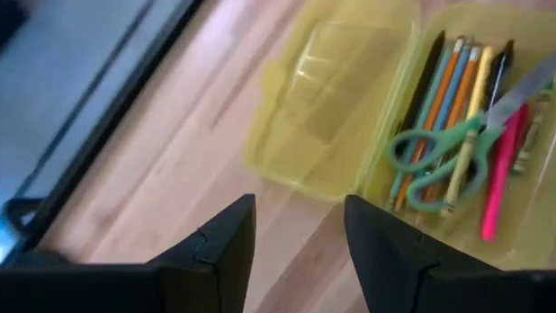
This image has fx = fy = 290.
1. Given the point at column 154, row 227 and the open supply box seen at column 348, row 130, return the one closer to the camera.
The open supply box seen at column 348, row 130
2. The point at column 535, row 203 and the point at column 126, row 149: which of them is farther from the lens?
The point at column 126, row 149
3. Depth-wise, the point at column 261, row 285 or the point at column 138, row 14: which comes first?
The point at column 261, row 285
